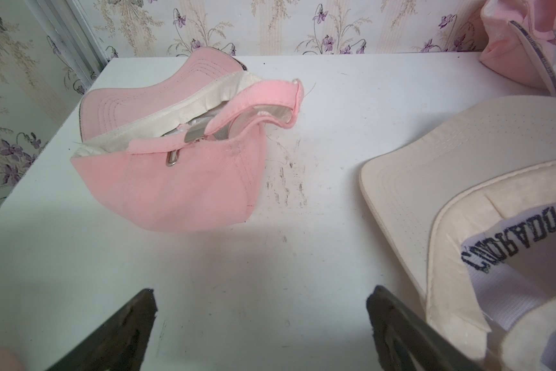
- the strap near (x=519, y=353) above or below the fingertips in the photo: below
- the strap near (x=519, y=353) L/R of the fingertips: right
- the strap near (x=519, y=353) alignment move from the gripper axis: right: 16.5 cm, down: 7.0 cm
